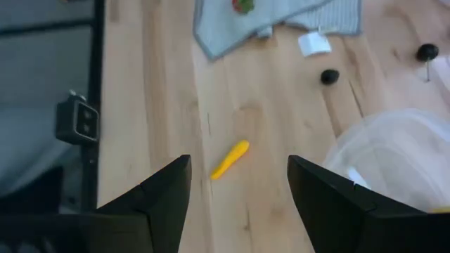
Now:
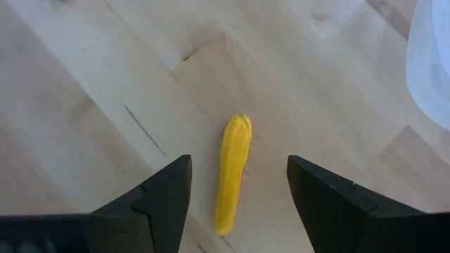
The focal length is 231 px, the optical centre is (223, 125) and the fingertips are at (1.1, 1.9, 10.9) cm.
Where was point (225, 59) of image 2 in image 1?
[256, 118]
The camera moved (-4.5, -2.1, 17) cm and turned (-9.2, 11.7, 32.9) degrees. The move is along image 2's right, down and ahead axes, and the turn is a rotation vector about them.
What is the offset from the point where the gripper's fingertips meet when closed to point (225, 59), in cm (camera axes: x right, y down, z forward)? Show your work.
Same point in image 1: (256, 118)
Lens distortion: small
Without the rotation = (256, 118) rotated by (9.2, -11.7, -32.9) degrees = (191, 79)
Shift in x = 191 - 225 = -34 px
Pixels from centre = 191 - 223 = -32 px
Depth = (focal length × move right - pixels from centre × move ahead) / shift = (231 × (-4.5) - (-32) × 17) / (-34) = (-1039.5 - (-544)) / (-34) = -495.5 / (-34) = 14.6 cm
Right of the camera = (x - centre x) × depth / focal length = (225 - 223) × 14.6 / 231 = 0.1 cm
Down from the camera = (y - centre y) × depth / focal length = (59 - 125) × 14.6 / 231 = -4.2 cm
From the fingertips = (right, down, depth) - fingertips = (0.1, -4.2, 14.6) - (1.1, 1.9, 10.9) = (-1.0, -6.1, 3.7) cm
Would closing now pinch that exact spot? no
